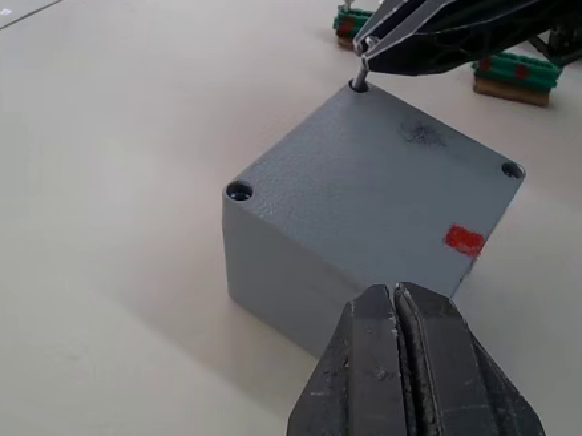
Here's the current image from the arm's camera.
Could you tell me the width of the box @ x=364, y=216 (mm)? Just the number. 70
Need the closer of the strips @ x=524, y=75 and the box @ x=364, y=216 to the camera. box
